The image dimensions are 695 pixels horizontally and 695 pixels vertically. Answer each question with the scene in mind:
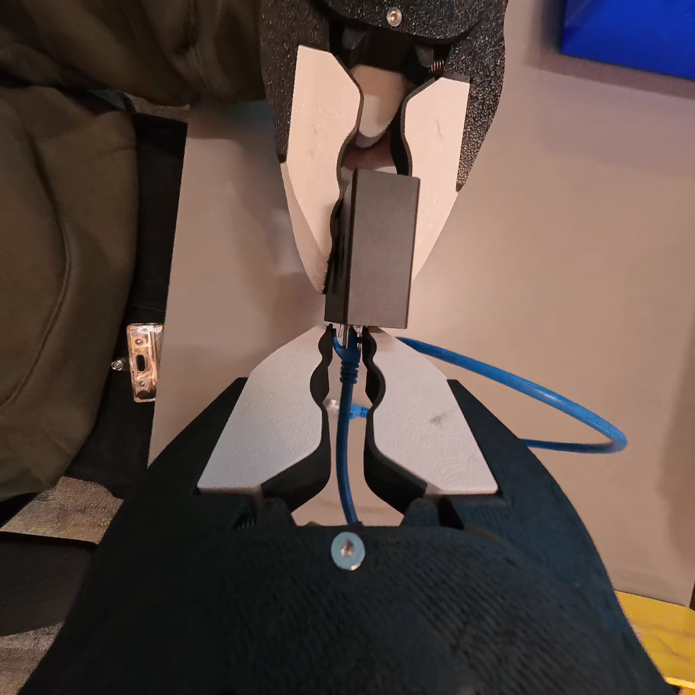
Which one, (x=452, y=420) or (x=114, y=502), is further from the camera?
(x=114, y=502)

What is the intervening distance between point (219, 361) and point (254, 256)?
0.315ft

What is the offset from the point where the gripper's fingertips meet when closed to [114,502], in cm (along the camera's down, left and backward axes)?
(52.9, 78.2, -83.5)

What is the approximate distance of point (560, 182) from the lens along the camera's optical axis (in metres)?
0.28

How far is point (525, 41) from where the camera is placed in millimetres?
262

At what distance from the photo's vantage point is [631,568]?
1.027 feet

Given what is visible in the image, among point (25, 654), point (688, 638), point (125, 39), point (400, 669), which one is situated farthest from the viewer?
point (25, 654)

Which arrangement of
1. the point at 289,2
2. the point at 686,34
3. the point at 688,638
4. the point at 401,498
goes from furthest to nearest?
the point at 688,638 → the point at 686,34 → the point at 289,2 → the point at 401,498

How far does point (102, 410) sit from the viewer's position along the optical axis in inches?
10.65

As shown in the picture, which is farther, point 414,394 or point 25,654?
point 25,654

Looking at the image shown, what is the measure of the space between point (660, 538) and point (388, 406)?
0.44m

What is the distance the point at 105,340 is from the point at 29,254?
0.08 metres

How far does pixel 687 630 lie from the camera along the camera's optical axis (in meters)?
0.27

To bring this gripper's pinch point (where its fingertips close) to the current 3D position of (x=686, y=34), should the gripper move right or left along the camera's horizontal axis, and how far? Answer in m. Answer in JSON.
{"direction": "right", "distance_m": 0.274}

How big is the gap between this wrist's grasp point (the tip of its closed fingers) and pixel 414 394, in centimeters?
6.3

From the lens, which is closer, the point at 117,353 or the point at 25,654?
the point at 117,353

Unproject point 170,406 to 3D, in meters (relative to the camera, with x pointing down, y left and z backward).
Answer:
(0.051, 0.153, -0.252)

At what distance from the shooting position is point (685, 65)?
0.26 m

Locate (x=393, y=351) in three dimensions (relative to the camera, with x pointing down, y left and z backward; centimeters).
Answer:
(0.2, -1.7, -10.8)

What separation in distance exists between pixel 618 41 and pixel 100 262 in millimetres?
460

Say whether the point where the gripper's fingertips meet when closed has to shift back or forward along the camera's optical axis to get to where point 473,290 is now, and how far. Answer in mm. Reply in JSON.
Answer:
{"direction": "forward", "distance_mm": 129}

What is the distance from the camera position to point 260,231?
25.0 cm

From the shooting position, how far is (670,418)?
12.01 inches

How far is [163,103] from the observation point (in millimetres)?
235

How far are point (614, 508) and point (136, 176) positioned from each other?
56.0 centimetres

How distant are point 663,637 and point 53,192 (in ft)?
1.98

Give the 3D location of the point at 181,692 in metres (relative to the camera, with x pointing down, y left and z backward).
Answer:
(0.044, 0.021, -0.037)
